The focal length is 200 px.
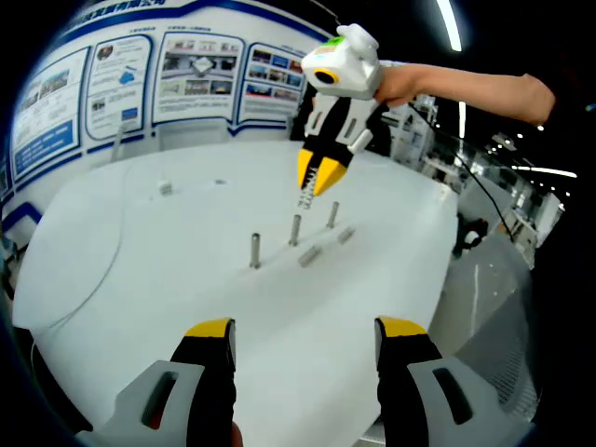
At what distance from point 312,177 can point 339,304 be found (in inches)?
6.81

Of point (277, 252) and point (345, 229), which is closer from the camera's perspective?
point (277, 252)

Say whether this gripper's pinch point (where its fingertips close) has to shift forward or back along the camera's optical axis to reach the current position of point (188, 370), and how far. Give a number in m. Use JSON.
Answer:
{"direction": "back", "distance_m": 0.068}

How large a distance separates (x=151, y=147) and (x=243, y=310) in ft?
7.00

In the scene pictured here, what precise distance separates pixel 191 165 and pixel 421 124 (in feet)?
11.48

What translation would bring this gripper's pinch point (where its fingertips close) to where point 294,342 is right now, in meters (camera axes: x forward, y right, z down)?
(0.084, -0.012, 0.072)

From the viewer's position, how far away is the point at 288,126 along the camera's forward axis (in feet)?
8.36

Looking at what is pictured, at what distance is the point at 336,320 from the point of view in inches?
9.18

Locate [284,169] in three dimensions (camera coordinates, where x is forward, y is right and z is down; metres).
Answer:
(0.723, -0.065, -0.223)

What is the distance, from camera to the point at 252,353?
7.01 inches

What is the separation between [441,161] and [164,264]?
6.25 metres

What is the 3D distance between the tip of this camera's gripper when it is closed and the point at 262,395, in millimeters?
116

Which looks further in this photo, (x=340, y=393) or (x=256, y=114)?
(x=256, y=114)

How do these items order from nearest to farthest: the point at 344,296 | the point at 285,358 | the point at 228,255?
1. the point at 285,358
2. the point at 344,296
3. the point at 228,255

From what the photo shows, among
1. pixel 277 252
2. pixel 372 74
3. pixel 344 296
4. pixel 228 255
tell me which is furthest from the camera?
pixel 277 252

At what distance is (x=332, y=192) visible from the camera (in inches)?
23.85

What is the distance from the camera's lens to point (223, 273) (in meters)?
0.27

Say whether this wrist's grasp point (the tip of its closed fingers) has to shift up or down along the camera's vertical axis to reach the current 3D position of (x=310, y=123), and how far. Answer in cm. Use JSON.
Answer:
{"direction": "up", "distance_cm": 19.0}

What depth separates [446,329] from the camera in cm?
24.0

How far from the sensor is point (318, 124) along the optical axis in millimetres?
217

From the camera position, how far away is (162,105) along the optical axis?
130.5 cm

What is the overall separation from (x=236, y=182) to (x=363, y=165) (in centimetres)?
82.9

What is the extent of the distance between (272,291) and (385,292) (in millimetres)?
177

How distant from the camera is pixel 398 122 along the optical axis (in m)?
2.06

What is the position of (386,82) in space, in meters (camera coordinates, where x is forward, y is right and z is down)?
(0.173, 0.101, -0.174)

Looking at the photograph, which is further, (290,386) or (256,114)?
(256,114)

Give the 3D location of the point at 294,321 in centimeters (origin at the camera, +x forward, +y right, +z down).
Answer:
(22.4, -0.9, 11.5)
